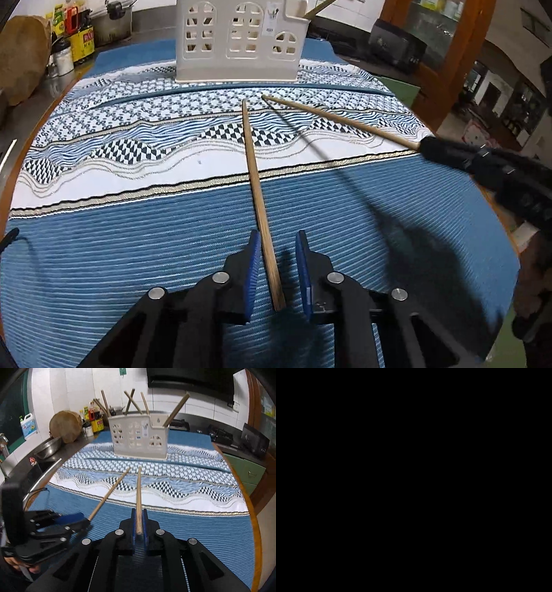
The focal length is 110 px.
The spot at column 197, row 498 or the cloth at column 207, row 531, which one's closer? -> the cloth at column 207, row 531
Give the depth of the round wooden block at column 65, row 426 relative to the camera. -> 61 cm
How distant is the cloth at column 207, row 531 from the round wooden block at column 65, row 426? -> 100 cm
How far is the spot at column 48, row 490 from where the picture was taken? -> 28 cm
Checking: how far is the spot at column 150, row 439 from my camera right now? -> 29 cm
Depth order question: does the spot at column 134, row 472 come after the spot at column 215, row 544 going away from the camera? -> yes
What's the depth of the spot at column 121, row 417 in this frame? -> 27 cm
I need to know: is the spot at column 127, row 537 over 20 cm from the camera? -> no
